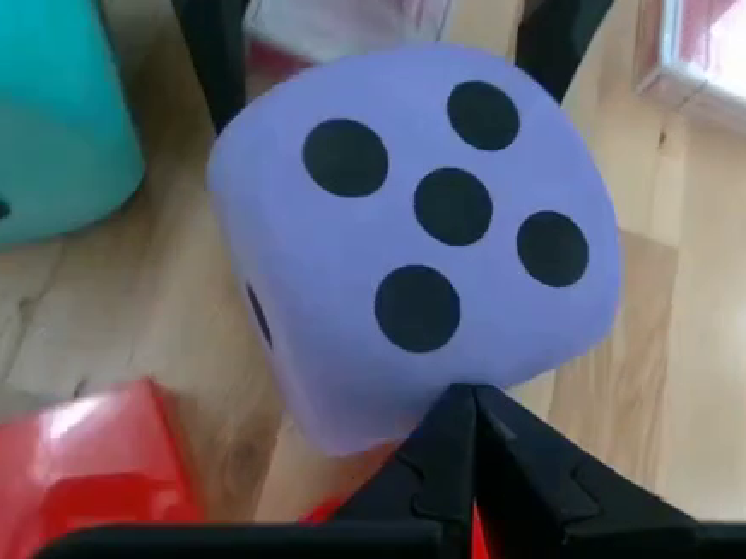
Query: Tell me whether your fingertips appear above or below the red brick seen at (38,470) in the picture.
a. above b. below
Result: a
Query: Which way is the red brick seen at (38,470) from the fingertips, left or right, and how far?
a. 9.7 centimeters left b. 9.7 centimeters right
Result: a
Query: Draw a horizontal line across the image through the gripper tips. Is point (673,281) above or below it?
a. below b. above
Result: b
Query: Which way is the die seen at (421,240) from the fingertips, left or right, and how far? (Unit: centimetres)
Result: 1.1 centimeters left
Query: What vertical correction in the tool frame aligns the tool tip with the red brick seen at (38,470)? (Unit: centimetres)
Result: 2.0 centimeters down
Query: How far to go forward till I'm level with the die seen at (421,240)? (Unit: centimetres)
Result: 0.9 centimeters
